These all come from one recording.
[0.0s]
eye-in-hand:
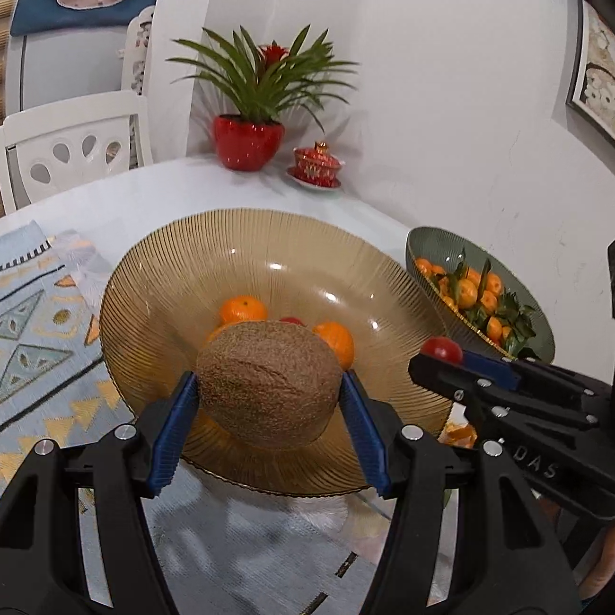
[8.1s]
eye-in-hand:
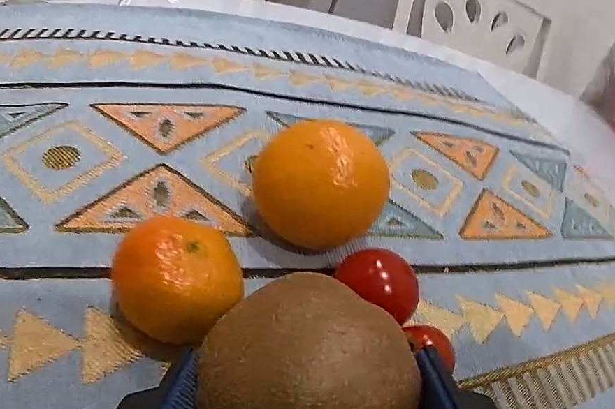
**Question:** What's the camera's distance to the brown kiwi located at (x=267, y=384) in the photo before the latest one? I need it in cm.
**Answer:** Depth: 10.2 cm.

